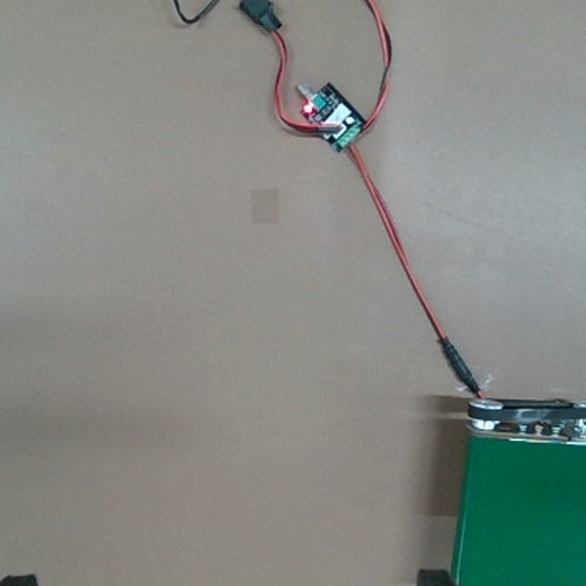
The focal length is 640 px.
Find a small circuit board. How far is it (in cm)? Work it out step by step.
Pixel: (324, 106)
Endpoints: (306, 86), (354, 139)
Apparent size = √((354 − 306)² + (139 − 86)²) = 72 px
True size ≈ 6.1 cm
Depth = focal length × true size / apparent size = 640 × 6.1 / 72 = 54.2 cm
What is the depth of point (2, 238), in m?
0.565
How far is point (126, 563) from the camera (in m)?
0.615
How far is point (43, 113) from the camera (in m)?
0.549
